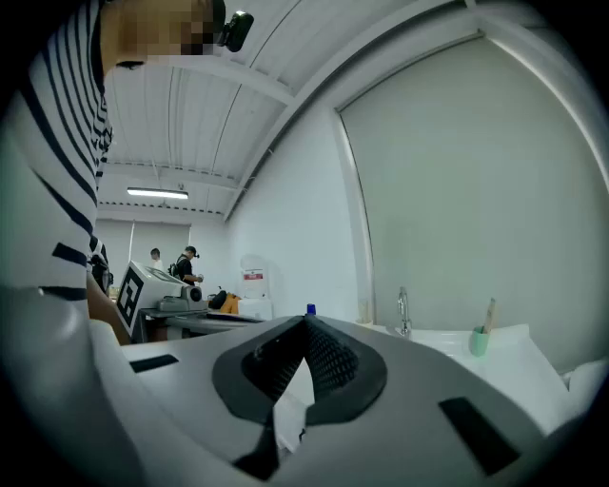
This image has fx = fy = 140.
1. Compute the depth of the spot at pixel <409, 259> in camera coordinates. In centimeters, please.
Approximately 63.6 centimeters.
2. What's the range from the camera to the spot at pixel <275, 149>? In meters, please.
The spot at pixel <275, 149> sits about 1.686 meters away.
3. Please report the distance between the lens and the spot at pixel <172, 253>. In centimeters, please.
Somewhere near 310.1 centimeters.
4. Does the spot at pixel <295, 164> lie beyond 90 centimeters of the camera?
Yes
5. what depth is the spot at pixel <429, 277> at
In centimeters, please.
Close to 55.0 centimeters.
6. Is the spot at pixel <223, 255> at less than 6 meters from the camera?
Yes
